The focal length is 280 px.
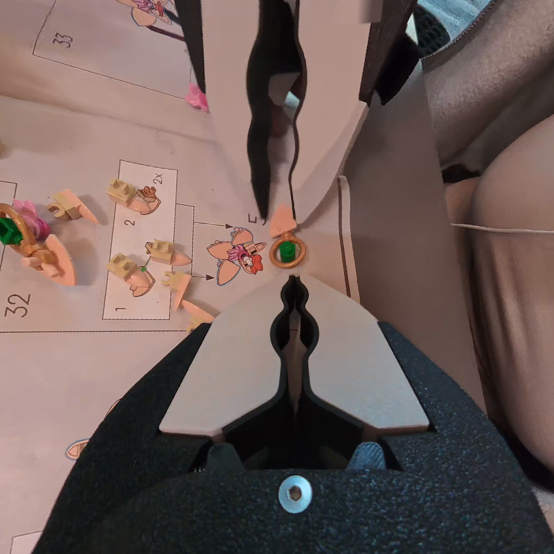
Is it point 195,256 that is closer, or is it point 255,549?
point 255,549

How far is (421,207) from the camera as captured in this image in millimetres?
201

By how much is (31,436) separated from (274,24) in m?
0.17

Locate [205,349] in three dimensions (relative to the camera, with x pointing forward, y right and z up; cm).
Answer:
(8.6, -2.1, -2.2)

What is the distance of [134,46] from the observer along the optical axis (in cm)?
16.4

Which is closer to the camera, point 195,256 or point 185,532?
point 185,532

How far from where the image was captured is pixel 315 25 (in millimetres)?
107

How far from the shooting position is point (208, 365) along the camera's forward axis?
80 mm

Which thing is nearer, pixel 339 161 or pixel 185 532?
pixel 185 532

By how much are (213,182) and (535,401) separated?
0.723 feet

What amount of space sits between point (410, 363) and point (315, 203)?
8.6cm

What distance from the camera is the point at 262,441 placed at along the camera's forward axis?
7.1 centimetres

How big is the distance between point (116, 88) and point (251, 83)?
0.245 ft

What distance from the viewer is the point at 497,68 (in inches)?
8.80

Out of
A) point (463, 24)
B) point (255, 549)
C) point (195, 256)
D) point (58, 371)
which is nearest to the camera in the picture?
point (255, 549)

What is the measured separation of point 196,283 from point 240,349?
5.9 cm

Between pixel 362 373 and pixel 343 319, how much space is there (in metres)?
0.02

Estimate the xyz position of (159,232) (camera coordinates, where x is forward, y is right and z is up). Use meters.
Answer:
(0.138, -0.054, 0.020)

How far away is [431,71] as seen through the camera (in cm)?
27.3

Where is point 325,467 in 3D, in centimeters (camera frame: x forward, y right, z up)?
(12.3, 2.2, -8.7)

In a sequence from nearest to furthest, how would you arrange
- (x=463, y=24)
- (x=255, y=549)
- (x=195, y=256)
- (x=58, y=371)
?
(x=255, y=549), (x=58, y=371), (x=195, y=256), (x=463, y=24)

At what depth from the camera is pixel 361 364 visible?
77 millimetres

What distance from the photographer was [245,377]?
75 mm
